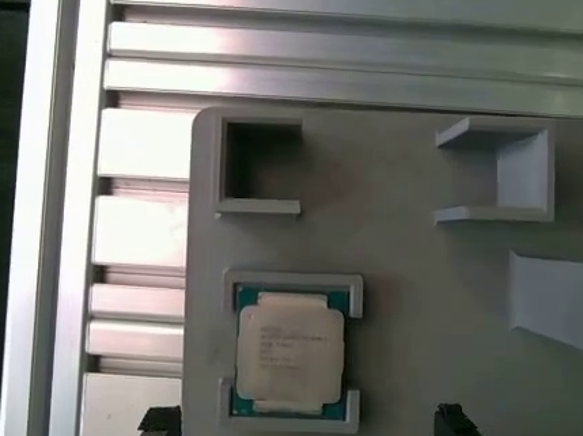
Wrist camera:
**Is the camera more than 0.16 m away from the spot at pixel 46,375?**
yep

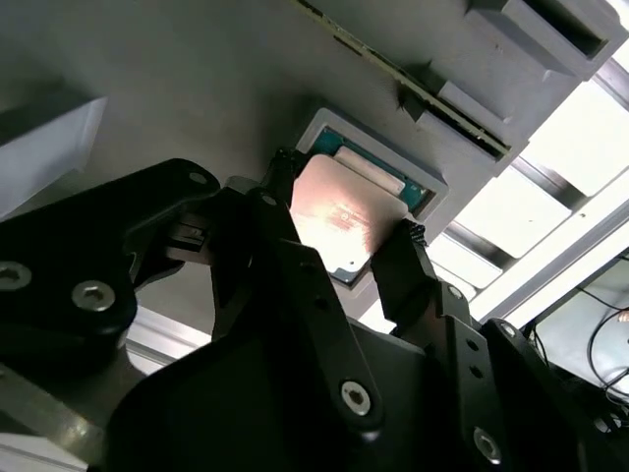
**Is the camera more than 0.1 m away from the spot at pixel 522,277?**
yep

